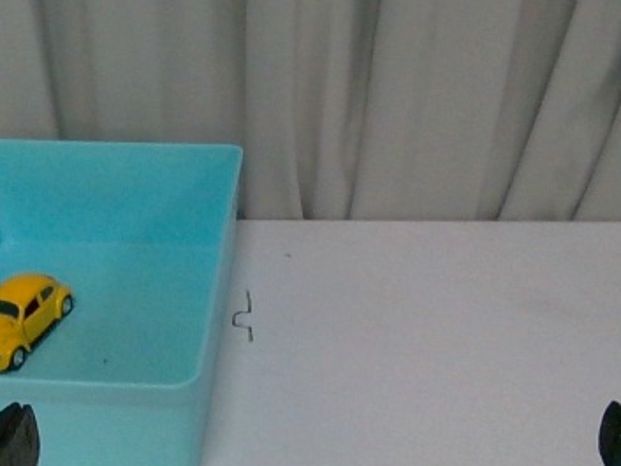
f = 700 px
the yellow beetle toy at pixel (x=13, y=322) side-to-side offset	Left 17 centimetres.
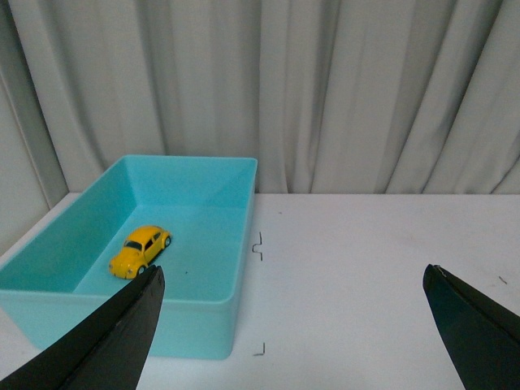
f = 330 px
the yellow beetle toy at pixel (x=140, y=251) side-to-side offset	Left 17 centimetres.
